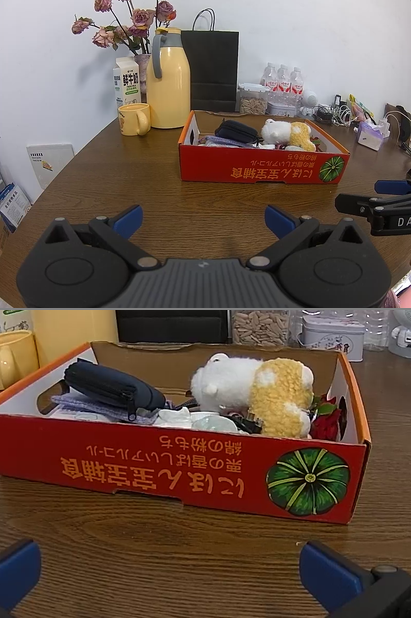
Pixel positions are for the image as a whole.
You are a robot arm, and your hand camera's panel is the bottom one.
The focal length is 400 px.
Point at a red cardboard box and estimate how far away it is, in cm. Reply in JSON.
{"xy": [171, 470], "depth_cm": 30.2}
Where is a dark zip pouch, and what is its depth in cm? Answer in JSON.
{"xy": [112, 387], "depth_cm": 34.2}
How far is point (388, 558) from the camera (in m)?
0.247
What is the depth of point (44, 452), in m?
0.334
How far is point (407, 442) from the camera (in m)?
0.384
